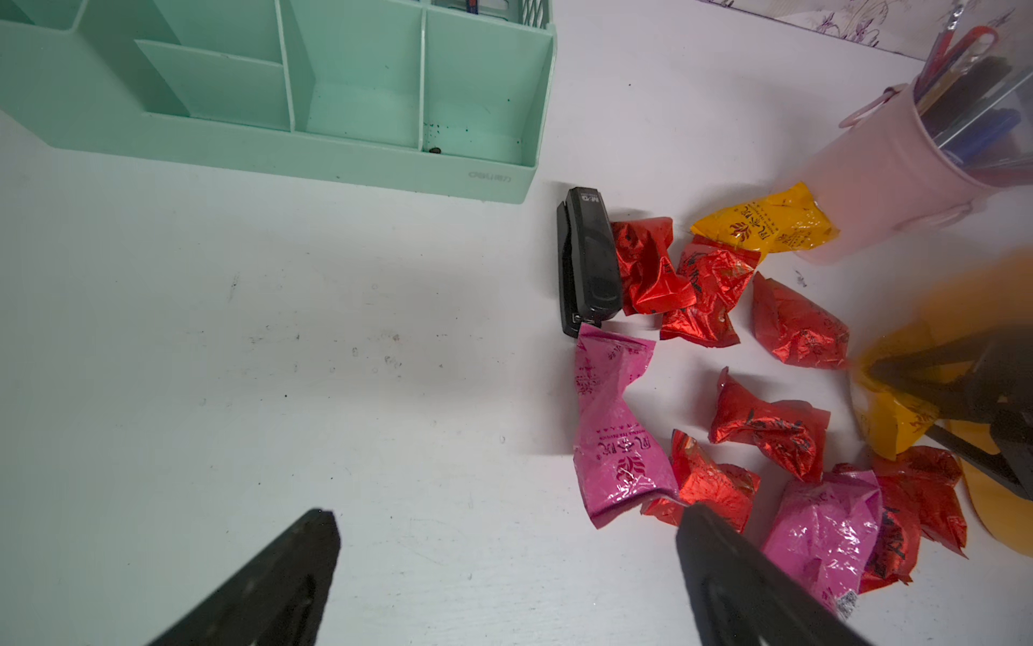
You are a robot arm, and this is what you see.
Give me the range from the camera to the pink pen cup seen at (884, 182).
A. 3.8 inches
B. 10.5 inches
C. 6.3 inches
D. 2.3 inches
B.
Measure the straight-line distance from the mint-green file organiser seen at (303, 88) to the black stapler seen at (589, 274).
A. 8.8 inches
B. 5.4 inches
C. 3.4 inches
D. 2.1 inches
A.
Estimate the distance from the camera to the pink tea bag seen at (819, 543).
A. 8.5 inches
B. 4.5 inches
A.
